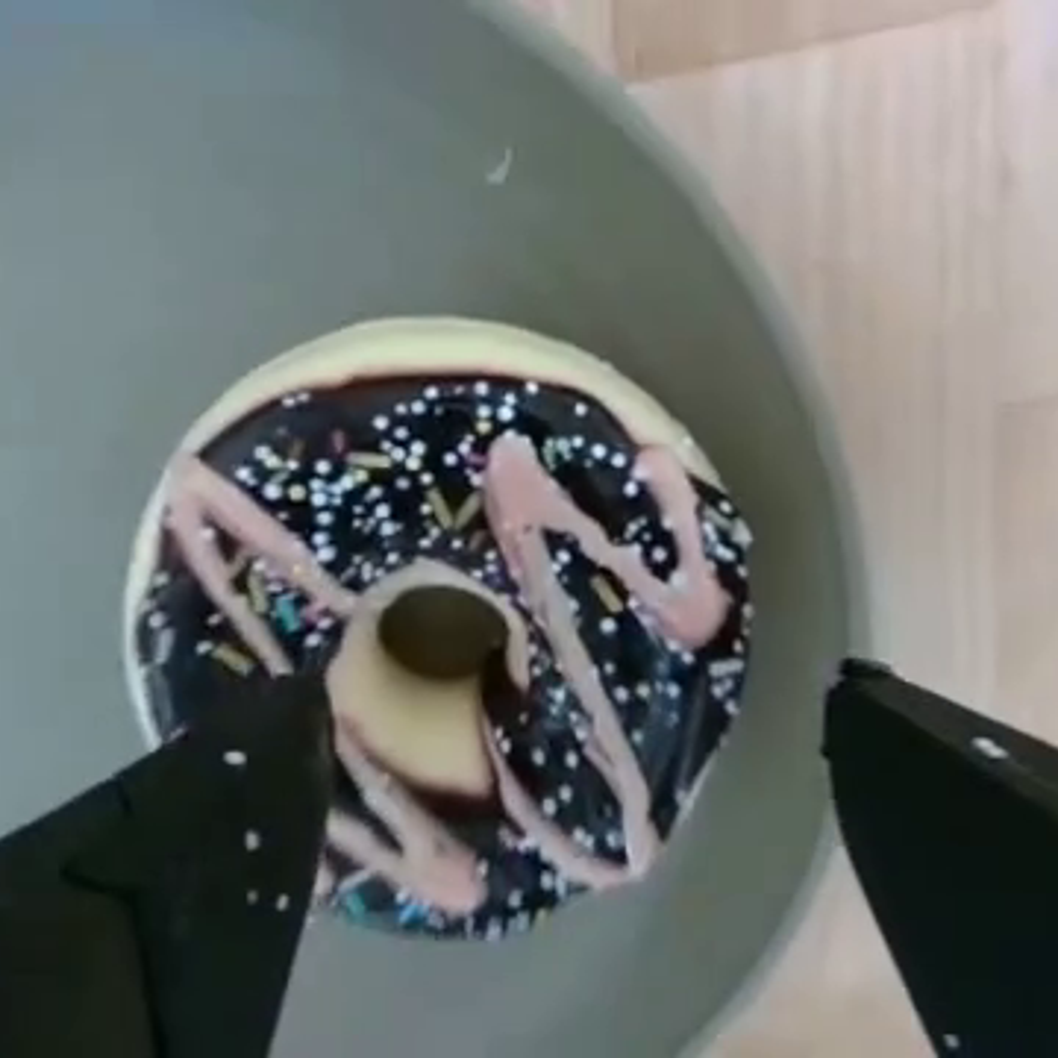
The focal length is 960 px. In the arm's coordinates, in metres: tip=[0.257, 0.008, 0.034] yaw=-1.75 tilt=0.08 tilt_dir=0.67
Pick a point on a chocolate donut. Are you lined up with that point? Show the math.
Chocolate donut: at (445, 530)
Where the gripper would land: (578, 689)
Gap right in the picture ≈ -0.015 m
Gap up in the picture ≈ 0.019 m
Picture right, in the arm's axes = (cos(yaw), sin(yaw)) = (cos(-1.75), sin(-1.75)) = (-0.178, -0.984)
Picture up, in the arm's axes = (-sin(yaw), cos(yaw)) = (0.984, -0.178)
Move = gap right · picture right + gap up · picture up = -0.015 · (-0.178, -0.984) + 0.019 · (0.984, -0.178) = (0.021, 0.011) m
New position = tip + move = (0.257, 0.008) + (0.021, 0.011) = (0.278, 0.019) m
Distance to move = √(0.021² + 0.011²) = 0.024 m
Lined up (within 0.02 m)? 0.024 ≥ 0.02, so no
